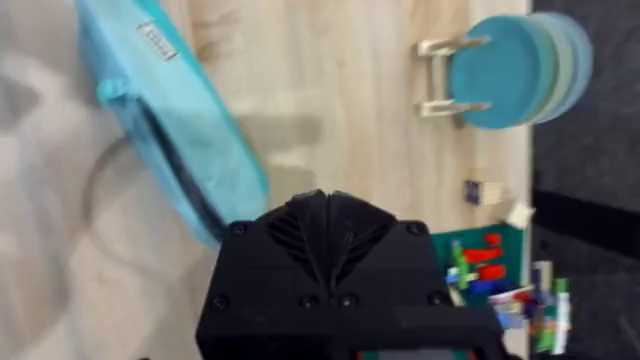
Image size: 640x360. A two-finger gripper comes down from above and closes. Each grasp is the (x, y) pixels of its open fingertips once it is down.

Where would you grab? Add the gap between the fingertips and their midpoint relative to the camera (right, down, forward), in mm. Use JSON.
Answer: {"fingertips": [[472, 211], [484, 171]], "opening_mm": 54, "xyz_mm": [196, 21, 465]}

